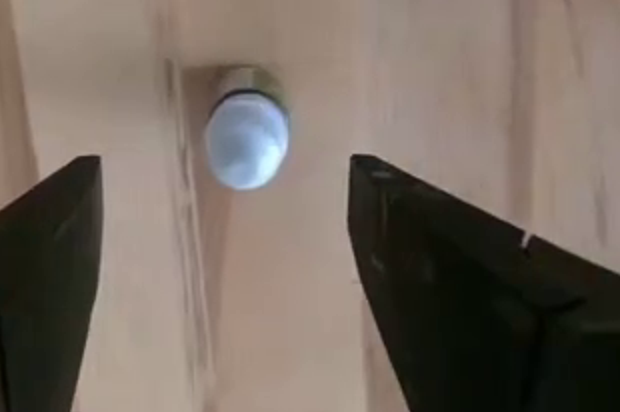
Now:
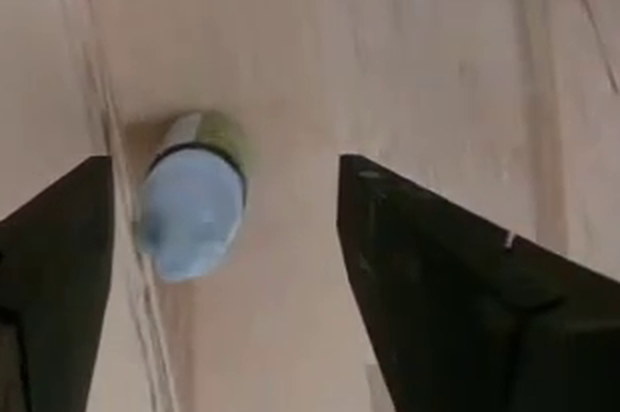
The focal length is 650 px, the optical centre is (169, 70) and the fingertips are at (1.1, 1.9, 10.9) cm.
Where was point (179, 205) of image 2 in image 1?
[236, 135]
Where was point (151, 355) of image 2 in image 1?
[186, 258]
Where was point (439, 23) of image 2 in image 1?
[447, 6]
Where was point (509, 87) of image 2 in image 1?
[498, 59]
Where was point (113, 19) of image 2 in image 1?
out of view
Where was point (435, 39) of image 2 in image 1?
[443, 19]
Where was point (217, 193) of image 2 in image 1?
[268, 128]
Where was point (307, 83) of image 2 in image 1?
[339, 48]
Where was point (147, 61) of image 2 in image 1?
[210, 19]
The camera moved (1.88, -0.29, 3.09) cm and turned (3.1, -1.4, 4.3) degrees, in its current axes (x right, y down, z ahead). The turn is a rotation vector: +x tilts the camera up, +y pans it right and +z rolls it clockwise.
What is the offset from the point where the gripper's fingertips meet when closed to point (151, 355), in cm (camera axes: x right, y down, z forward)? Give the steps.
In image 1: (186, 258)
Lens distortion: small
With the camera's turn undone = (186, 258) rotated by (-3.1, 1.4, -4.3) degrees = (218, 295)
Shift in x = 218 − 151 = 67 px
Pixels from centre = 218 − 169 = 49 px
Depth = (focal length × move right − pixels from centre × move ahead) ÷ shift = (650 × 1.88 − 49 × 3.09) ÷ 67 = (1222 − 151.41) ÷ 67 = 1070.59 ÷ 67 = 16.0 cm
Right of the camera = (x − centre x) × depth ÷ focal length = (151 − 169) × 16.0 ÷ 650 = -0.4 cm
Down from the camera = (y − centre y) × depth ÷ focal length = (355 − 70) × 16.0 ÷ 650 = 7.0 cm
Offset = (right, down, depth) − fingertips = (-0.4, 7.0, 16.0) − (1.1, 1.9, 10.9) = (-1.5, 5.1, 5.1) cm
Between the fingers? no
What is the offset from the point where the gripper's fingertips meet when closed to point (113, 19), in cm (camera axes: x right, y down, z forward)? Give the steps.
In image 1: out of view, so can't triangulate
Depth by eye ≈ 14.0 cm
Right of the camera = (x − centre x) × depth ÷ focal length = (113 − 169) × 14.0 ÷ 650 = -1.2 cm
Down from the camera = (y − centre y) × depth ÷ focal length = (19 − 70) × 14.0 ÷ 650 = -1.1 cm
Offset = (right, down, depth) − fingertips = (-1.2, -1.1, 14.0) − (1.1, 1.9, 10.9) = (-2.3, -3.0, 3.1) cm
Between the fingers? no
